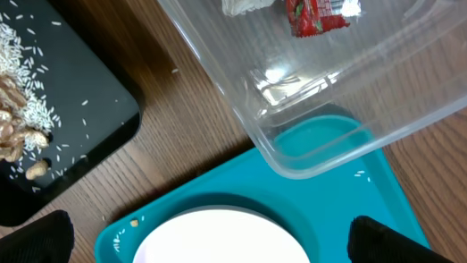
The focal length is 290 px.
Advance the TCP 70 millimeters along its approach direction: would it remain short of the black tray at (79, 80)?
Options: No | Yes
Yes
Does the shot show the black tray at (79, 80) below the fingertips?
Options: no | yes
no
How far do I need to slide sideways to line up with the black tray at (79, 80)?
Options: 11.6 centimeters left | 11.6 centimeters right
11.6 centimeters left
